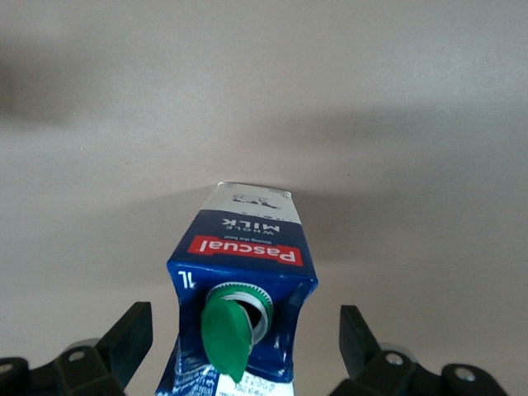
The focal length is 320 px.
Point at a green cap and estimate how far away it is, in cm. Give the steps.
Position in the image: (226, 332)
Opposite edges: (226, 300), (226, 374)
Apparent span = 374 - 300 = 74 px
Real span ≈ 3.0 cm
Depth = focal length * real span / apparent span = 320 * 3.0 / 74 = 13.0 cm
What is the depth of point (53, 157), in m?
0.318
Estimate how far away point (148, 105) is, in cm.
30.7
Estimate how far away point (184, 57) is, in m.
0.297
